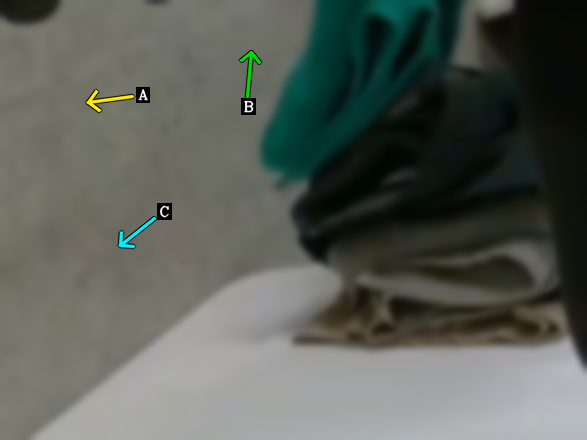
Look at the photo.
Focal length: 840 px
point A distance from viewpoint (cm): 91
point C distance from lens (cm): 91
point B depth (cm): 116
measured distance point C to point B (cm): 38
